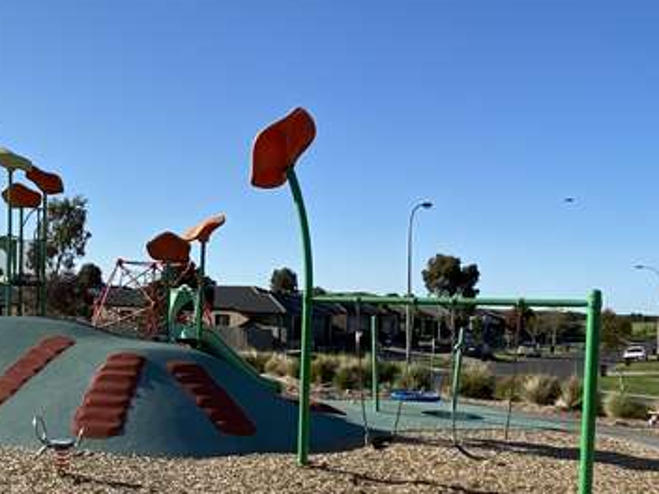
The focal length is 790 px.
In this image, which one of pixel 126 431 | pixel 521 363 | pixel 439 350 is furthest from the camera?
pixel 439 350

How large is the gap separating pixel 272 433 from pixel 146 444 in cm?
218

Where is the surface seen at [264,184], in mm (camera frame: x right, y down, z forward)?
(-888, -799, 10663)

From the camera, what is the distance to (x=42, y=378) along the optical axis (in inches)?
487

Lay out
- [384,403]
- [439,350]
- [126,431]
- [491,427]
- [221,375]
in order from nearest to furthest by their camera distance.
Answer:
[126,431] < [221,375] < [491,427] < [384,403] < [439,350]

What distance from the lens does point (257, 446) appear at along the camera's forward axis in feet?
37.9

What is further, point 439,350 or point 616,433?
point 439,350

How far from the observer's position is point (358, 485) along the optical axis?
9.38 m

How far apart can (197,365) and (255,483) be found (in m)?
4.13

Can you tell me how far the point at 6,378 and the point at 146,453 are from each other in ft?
11.8

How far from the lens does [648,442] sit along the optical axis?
1528 centimetres

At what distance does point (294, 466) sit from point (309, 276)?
8.73ft

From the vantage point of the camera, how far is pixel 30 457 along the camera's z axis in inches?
387

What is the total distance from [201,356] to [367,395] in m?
9.62

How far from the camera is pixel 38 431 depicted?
10.1 m

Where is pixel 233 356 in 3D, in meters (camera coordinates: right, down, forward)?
(-2.01, 2.30, 16.26)

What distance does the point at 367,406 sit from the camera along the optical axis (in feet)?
62.4

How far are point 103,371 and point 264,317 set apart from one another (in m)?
64.6

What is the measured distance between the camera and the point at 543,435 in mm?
15268

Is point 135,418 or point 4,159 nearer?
point 135,418

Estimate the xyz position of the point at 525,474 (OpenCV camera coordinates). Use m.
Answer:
(2.49, 3.02, 10.80)

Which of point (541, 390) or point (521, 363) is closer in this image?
point (541, 390)

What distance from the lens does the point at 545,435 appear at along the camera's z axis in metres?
15.3
